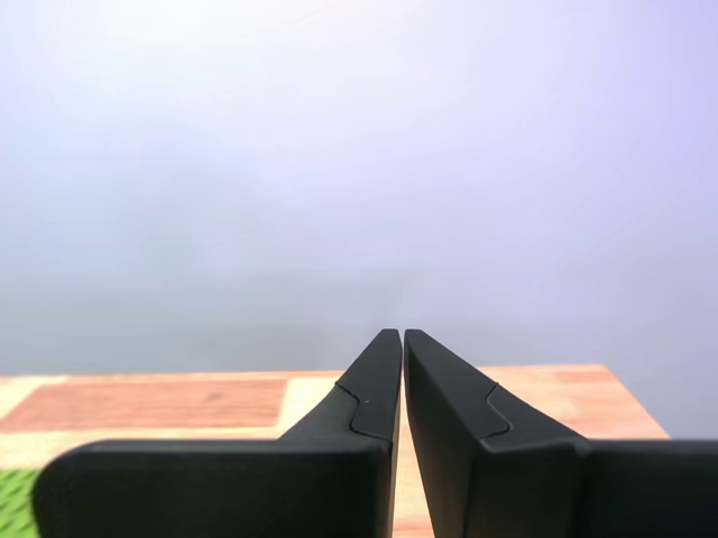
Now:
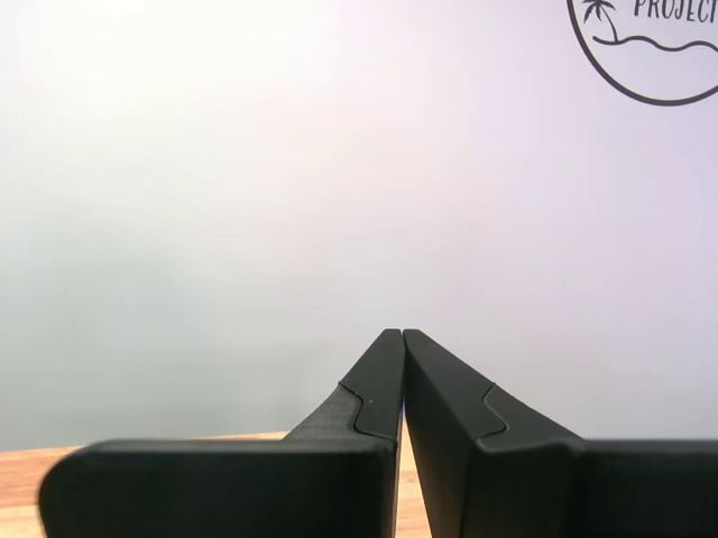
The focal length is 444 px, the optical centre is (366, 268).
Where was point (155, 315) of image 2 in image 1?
[250, 239]
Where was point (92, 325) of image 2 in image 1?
[194, 249]
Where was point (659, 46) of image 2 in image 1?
out of view
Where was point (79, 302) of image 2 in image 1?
[180, 226]
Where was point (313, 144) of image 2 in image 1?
[406, 49]
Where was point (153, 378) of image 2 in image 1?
[251, 298]
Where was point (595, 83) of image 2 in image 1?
out of view
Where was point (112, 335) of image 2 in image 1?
[212, 258]
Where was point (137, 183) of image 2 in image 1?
[224, 104]
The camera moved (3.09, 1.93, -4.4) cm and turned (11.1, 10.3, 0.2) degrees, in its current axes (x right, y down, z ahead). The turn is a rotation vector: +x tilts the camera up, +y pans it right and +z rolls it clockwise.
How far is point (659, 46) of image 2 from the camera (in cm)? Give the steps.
Match in image 1: out of view, so can't triangulate
Depth by eye ≈ 99.6 cm
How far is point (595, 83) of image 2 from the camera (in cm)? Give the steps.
Match in image 1: out of view, so can't triangulate
Depth by eye ≈ 99.5 cm
